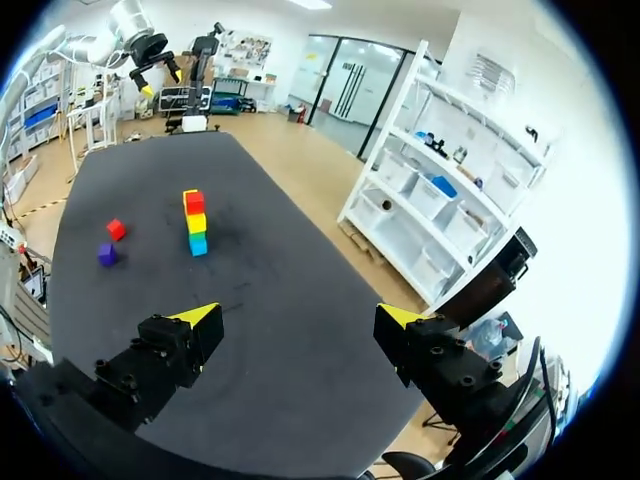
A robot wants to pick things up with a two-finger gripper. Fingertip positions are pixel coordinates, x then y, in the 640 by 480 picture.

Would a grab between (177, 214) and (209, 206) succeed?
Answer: Yes

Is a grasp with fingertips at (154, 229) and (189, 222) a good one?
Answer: No

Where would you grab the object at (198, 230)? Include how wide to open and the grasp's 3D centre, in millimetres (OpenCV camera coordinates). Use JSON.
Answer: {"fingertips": [[181, 213], [208, 210]], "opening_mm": 51, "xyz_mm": [-198, -38, 339]}

